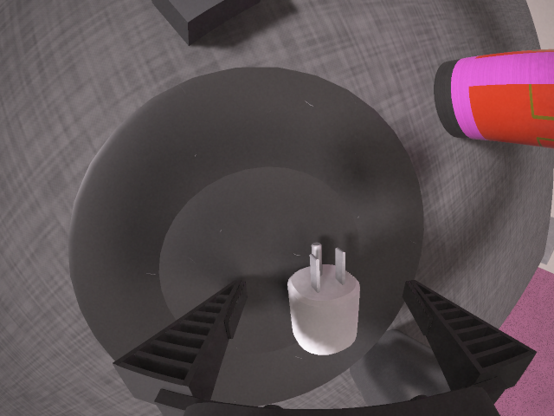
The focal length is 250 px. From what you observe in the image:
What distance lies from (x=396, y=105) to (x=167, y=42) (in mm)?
126

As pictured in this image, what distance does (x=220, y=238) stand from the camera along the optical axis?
11.3cm

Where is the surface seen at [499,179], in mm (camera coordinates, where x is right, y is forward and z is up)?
(225, 187, 30)

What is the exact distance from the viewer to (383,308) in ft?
0.482

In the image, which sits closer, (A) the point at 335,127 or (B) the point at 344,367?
(A) the point at 335,127

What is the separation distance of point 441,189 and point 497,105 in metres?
0.078

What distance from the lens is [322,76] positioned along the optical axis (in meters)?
0.113

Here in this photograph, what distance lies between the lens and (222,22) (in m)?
0.091

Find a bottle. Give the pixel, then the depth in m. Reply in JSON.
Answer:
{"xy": [545, 100], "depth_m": 0.064}

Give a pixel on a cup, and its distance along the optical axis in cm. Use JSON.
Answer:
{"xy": [397, 370], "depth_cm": 13.4}

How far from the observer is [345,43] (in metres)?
0.111

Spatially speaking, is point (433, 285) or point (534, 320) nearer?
point (433, 285)

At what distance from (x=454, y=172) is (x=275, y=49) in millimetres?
154

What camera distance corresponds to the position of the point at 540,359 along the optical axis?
0.240 metres

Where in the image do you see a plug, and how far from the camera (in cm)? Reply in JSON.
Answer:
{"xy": [324, 305], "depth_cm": 9.9}

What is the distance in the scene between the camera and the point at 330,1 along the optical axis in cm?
10.2

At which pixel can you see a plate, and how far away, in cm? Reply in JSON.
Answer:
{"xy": [248, 217], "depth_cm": 11.5}

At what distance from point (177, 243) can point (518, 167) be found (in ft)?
1.155

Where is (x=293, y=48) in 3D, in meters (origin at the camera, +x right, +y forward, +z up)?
(0.006, 0.105, 0.076)

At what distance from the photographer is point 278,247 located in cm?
12.3
